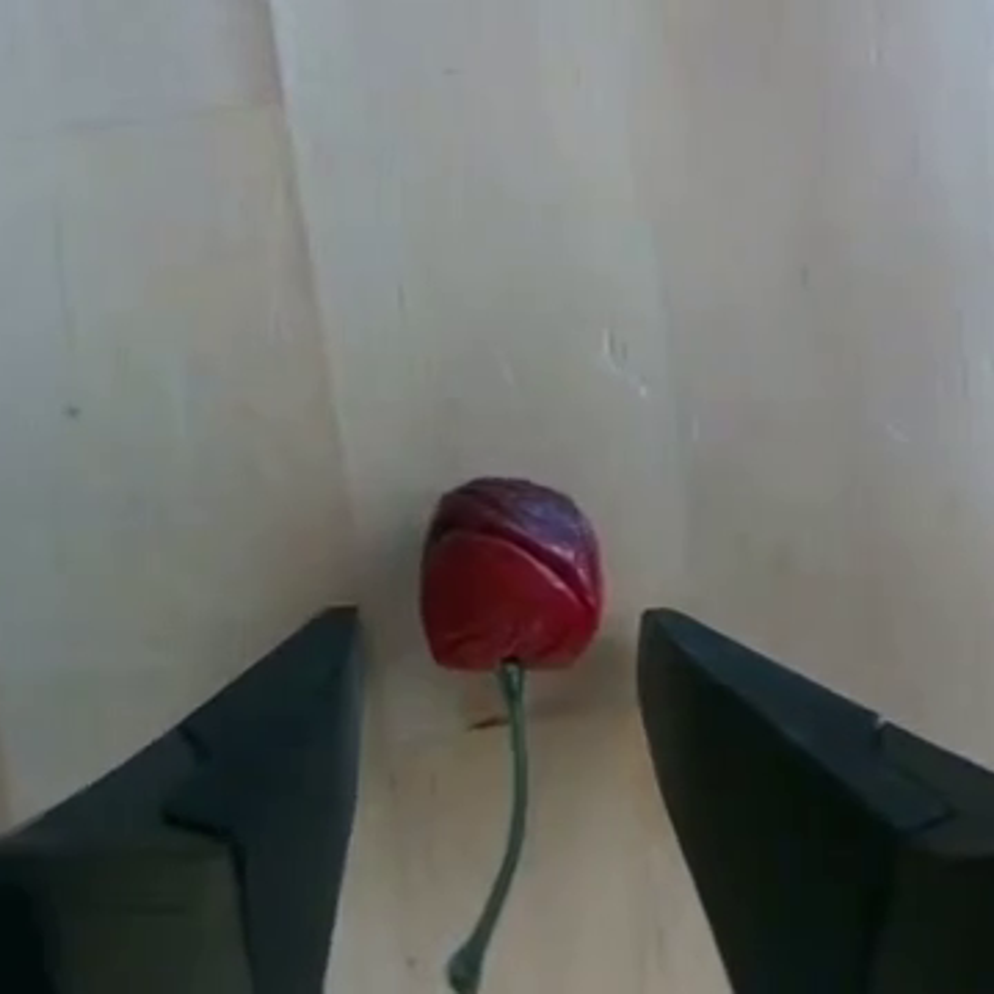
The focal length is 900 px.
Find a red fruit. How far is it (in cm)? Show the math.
Position in the image: (512, 556)
Opposite edges: (510, 479), (510, 658)
Apparent span = 658 − 479 = 179 px
Physical span ≈ 1.9 cm
Distance from the camera = focal length × physical span ÷ apparent span = 900 × 1.9 ÷ 179 = 9.6 cm
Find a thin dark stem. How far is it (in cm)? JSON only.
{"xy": [470, 956], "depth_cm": 10.9}
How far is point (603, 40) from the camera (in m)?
0.111
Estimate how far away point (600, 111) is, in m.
0.111
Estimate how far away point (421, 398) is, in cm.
10.9
